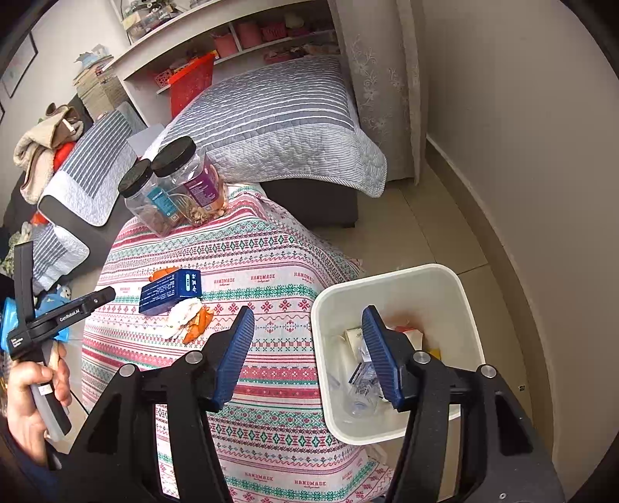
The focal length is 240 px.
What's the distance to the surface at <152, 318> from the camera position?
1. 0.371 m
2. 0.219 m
1. 0.371 m
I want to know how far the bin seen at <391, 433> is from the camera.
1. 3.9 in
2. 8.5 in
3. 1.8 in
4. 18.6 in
2. 8.5 in
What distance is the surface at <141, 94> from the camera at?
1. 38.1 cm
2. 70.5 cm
2. 70.5 cm
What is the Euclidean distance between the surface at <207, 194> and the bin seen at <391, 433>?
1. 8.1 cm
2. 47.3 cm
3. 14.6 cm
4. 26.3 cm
2. 47.3 cm
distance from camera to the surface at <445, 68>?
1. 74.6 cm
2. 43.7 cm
2. 43.7 cm
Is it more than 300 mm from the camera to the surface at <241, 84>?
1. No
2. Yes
2. Yes
